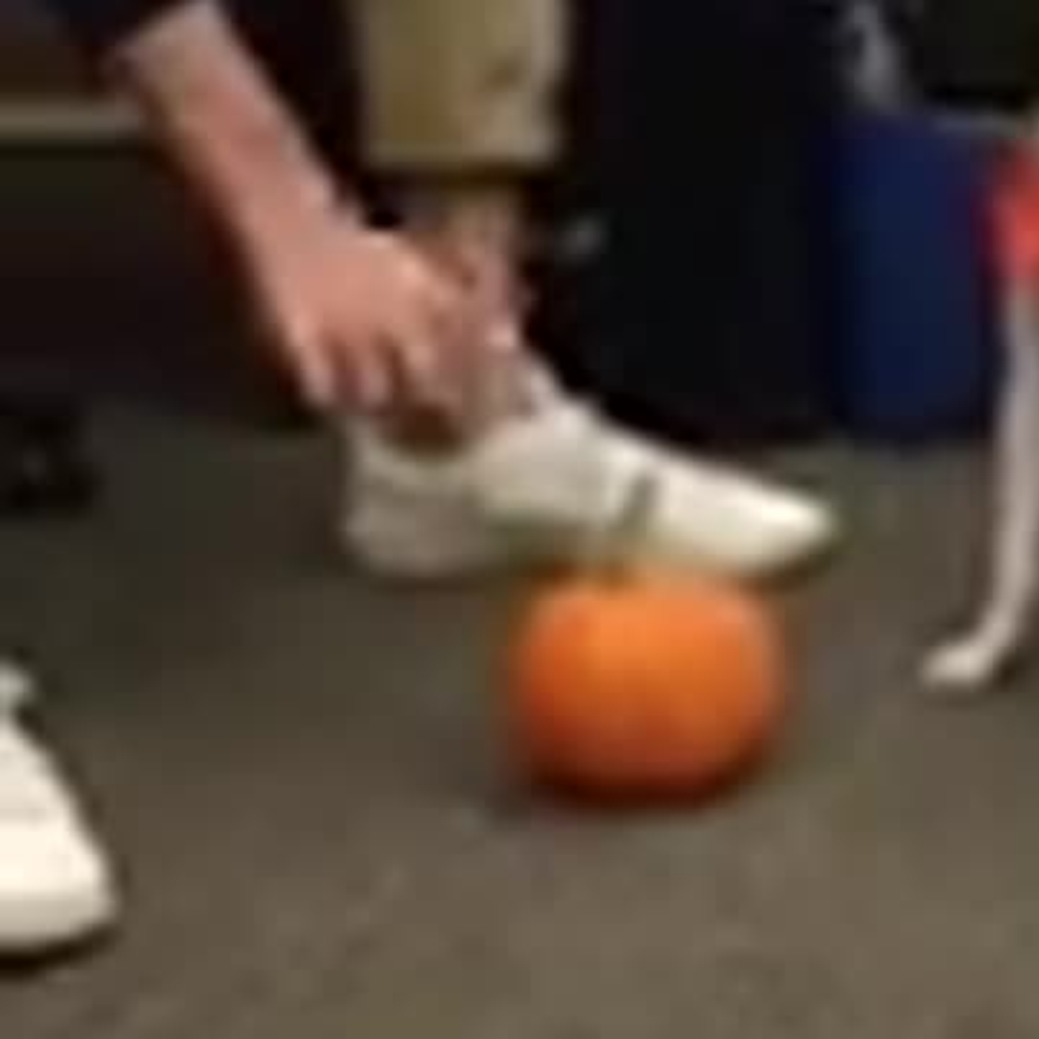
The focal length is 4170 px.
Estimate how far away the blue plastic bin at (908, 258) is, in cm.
232.6
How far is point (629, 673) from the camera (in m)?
1.749
